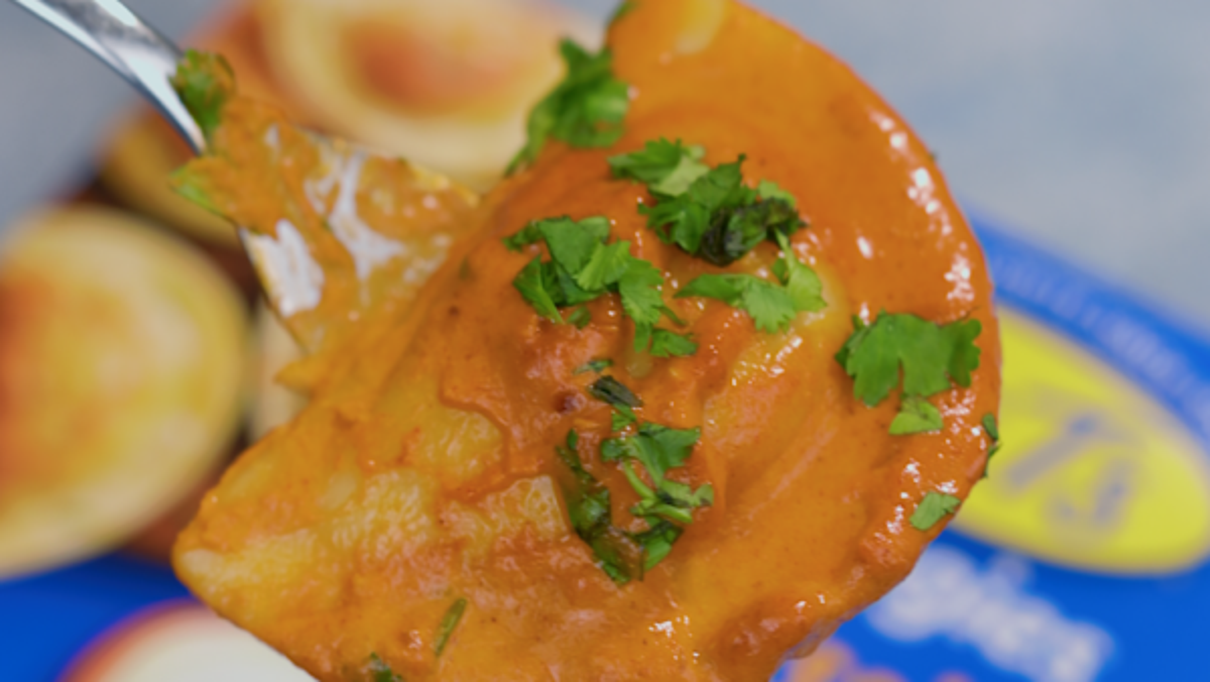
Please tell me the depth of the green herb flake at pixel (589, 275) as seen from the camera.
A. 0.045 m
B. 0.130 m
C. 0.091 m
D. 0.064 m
B

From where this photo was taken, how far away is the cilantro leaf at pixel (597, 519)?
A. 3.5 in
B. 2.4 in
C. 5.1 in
C

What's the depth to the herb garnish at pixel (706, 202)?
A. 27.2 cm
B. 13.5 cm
B

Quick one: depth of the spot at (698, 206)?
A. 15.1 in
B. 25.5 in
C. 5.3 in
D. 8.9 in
C

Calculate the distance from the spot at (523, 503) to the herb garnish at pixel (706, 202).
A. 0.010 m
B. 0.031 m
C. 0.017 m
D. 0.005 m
B

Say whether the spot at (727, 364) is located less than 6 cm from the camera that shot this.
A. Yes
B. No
B

